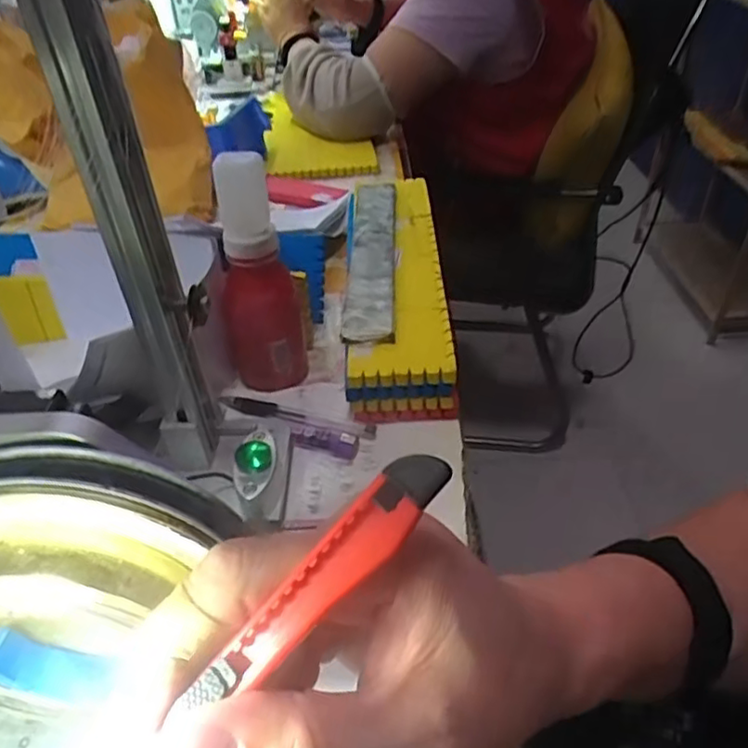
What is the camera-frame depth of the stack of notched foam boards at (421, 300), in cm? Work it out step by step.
Opposite edges: (398, 180), (407, 420)
Real size across the view ≈ 22.1 cm
Size in pixels = sqrt((407 - 398)^2 + (420 - 180)^2) = 240 px
Focal length ≈ 640 px
Depth = focal length * real size / size in pixels = 640 * 22.1 / 240 = 58.9 cm
